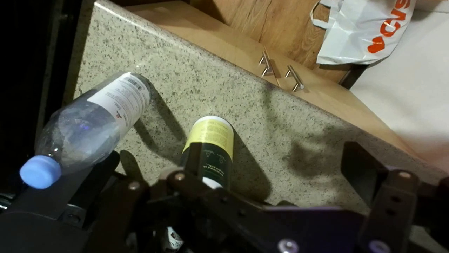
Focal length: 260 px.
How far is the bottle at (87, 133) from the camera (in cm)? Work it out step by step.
True span ≈ 8.0 cm
Endpoints: (69, 104), (104, 159)
Span in pixels = √((104 - 69)² + (159 - 104)²) = 65 px
Depth = focal length · true span / span in pixels = 260 · 8.0 / 65 = 32.0 cm
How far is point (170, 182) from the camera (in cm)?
11.1
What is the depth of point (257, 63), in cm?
76.0
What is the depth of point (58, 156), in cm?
27.2
